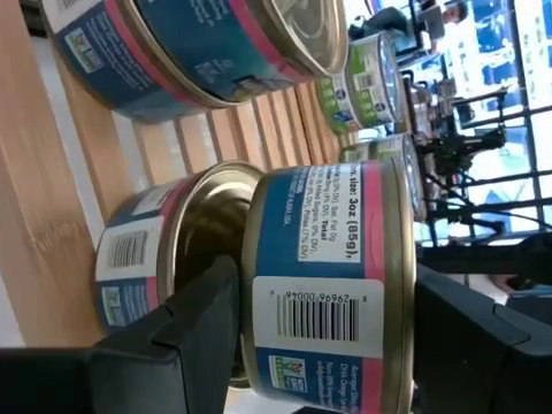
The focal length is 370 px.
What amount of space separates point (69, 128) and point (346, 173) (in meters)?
0.106

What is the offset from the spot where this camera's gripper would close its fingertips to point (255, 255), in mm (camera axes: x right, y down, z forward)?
(-16, -8, -16)

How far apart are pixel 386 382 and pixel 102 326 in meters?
0.100

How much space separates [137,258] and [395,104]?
0.294 metres

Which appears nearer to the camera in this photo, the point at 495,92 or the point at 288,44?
the point at 288,44

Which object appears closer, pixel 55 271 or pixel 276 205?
pixel 276 205

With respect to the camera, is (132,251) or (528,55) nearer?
(132,251)

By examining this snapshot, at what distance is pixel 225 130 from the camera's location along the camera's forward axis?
0.711 feet

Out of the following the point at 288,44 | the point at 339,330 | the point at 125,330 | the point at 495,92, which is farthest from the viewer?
the point at 495,92

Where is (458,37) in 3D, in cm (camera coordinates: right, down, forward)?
(174.6, -162.6, 353.7)

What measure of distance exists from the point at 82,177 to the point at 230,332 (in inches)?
3.59

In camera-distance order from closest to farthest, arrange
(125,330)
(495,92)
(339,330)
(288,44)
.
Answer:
(125,330) → (339,330) → (288,44) → (495,92)

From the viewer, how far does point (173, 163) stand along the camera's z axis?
0.582ft

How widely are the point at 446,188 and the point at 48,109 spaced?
2.161 metres

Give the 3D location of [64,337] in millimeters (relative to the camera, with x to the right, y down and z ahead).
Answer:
(-71, 44, 124)

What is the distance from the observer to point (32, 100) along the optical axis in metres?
0.124

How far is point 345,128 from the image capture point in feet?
1.200

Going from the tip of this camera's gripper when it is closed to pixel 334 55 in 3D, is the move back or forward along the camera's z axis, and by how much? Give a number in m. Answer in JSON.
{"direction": "forward", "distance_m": 0.033}

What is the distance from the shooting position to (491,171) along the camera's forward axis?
3411 millimetres

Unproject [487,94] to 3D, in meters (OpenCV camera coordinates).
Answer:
(1.911, -1.016, 3.339)

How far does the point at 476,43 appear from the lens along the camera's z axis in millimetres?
3493

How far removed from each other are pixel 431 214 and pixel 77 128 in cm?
206.3

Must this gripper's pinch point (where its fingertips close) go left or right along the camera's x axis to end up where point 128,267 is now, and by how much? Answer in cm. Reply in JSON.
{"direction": "left", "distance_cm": 6.0}

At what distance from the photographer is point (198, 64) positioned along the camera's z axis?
12.1cm

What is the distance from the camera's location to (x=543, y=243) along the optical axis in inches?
21.75

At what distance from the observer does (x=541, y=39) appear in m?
3.359

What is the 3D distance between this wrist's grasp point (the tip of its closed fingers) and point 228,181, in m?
0.049
